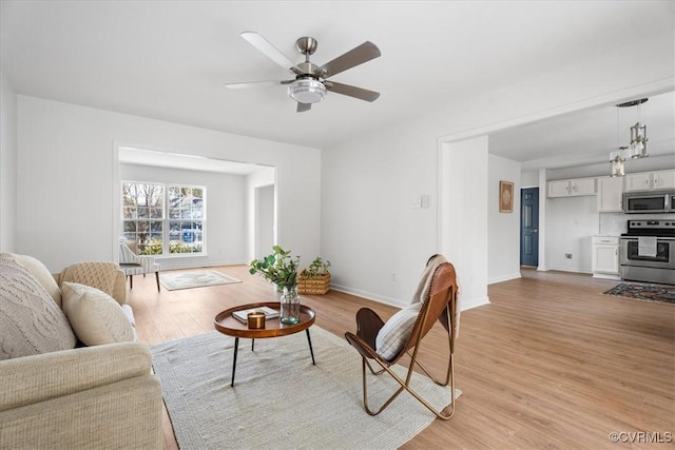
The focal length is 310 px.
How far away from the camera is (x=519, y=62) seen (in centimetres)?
267

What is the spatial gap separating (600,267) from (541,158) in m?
2.67

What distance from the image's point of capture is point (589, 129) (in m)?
4.77

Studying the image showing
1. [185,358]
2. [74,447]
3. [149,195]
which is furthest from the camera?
[149,195]

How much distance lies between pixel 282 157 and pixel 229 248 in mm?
4219

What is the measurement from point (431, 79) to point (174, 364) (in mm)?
3395

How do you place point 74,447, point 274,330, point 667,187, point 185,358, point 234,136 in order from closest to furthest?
point 74,447 → point 274,330 → point 185,358 → point 234,136 → point 667,187

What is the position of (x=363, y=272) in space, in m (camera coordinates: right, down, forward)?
(0.41, 0.76, 4.96)

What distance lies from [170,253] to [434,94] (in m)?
7.18

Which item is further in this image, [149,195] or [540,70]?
[149,195]

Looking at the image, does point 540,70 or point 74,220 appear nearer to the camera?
point 540,70

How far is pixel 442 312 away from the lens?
6.38 ft

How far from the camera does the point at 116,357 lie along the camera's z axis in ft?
3.41

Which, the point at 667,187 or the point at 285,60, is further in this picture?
the point at 667,187

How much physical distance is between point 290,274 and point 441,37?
210cm

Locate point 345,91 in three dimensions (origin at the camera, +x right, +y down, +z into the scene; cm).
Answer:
(7, -110, 256)

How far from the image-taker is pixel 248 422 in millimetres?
1777

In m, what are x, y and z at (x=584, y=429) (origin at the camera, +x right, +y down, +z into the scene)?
(1.37, 1.13, 1.73)

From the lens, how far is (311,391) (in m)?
2.09

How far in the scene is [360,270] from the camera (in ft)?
16.5

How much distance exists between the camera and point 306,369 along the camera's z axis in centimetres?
241

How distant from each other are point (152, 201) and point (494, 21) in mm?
7845

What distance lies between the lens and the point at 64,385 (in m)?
0.94
